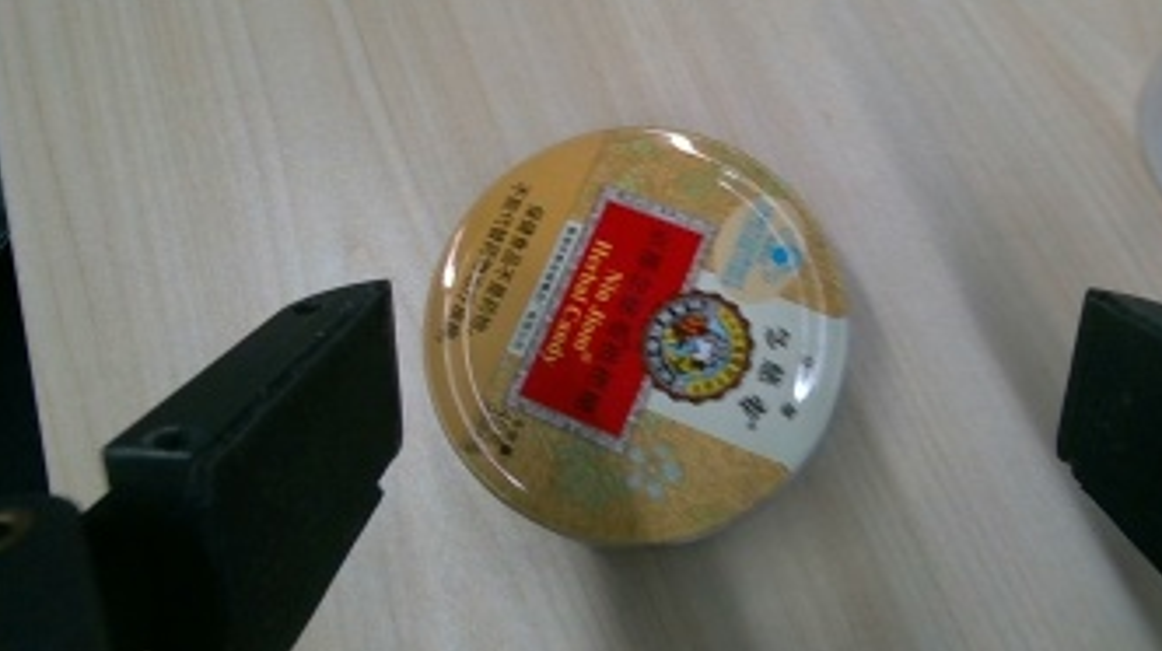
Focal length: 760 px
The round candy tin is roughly 2.7 inches across.
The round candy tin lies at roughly 4.9 inches from the camera.
